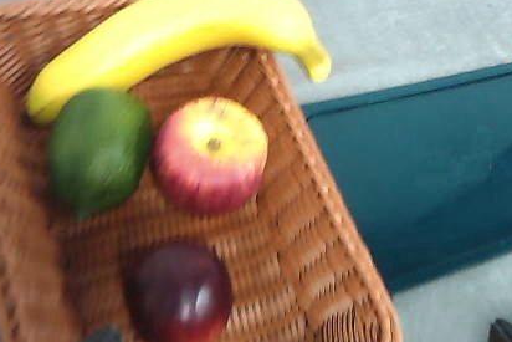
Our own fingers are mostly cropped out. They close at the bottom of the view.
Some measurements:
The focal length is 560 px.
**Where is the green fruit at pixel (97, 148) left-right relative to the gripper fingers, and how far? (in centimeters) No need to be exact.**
Best guess: 12 cm to the left.

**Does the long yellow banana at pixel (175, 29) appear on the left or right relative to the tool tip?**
Confirmed: left.

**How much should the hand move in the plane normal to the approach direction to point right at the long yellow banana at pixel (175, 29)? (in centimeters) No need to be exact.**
You'd move 8 cm to the left and 5 cm up.

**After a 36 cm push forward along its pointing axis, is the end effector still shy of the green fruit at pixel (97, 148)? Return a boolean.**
False

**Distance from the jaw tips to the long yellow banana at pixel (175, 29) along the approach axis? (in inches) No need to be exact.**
Around 11 in to go.

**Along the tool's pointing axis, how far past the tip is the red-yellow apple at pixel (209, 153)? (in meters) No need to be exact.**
That'd be 0.21 m.

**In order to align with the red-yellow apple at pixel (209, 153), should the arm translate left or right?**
It's left for the red-yellow apple at pixel (209, 153).

